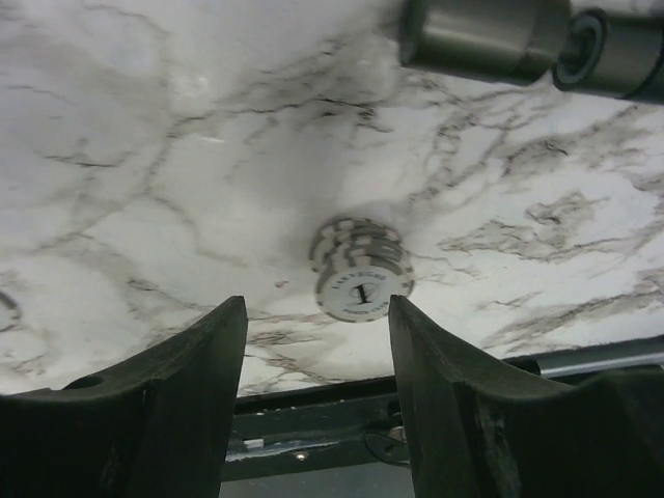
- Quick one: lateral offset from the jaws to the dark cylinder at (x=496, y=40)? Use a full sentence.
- To be in line with the dark cylinder at (x=496, y=40), the fingertips should slide 4.9 cm to the right.
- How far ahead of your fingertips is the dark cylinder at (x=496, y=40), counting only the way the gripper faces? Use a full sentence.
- Only counting the approach direction, the dark cylinder at (x=496, y=40) is forward of the fingertip plane by 2.9 cm.
